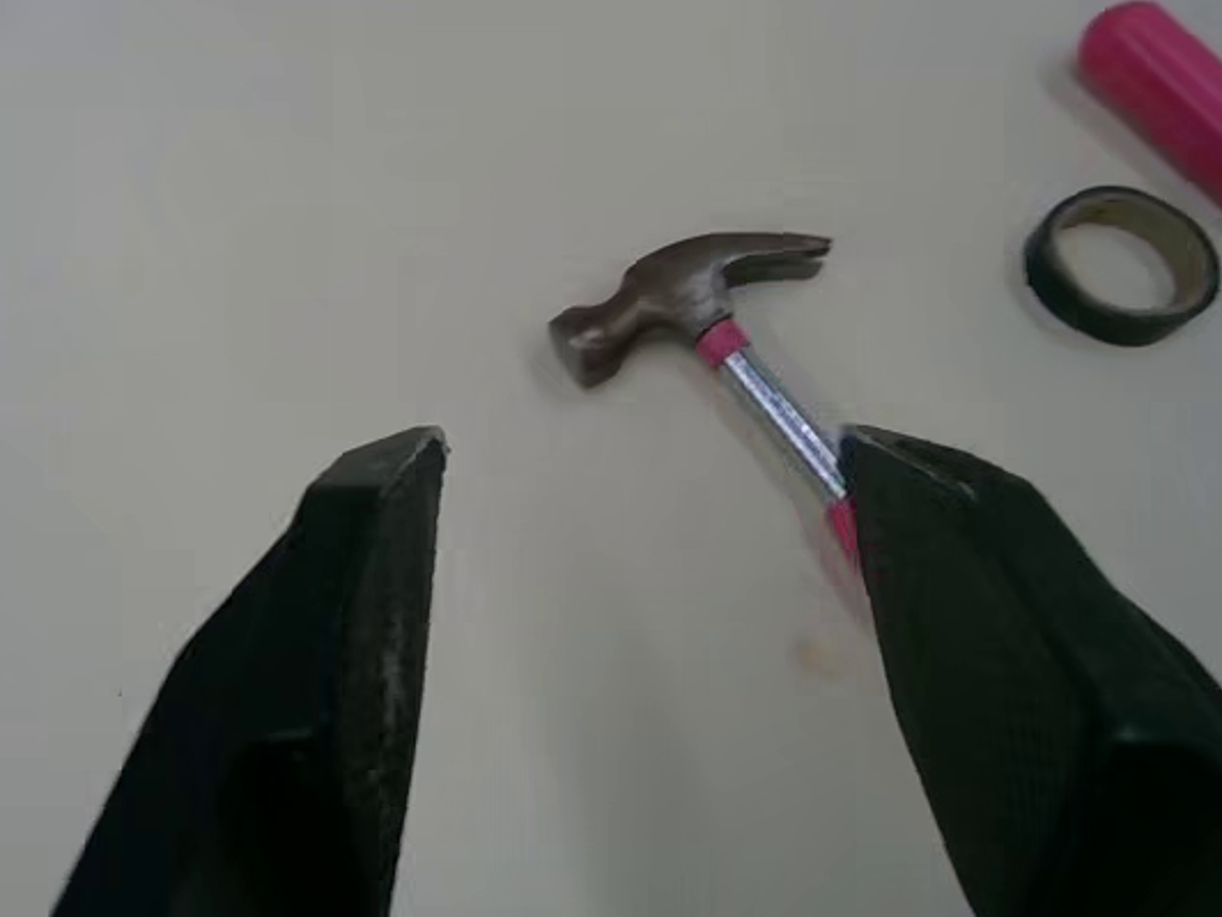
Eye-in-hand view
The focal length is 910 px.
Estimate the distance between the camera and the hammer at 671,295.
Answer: 23.0 cm
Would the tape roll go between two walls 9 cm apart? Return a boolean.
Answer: True
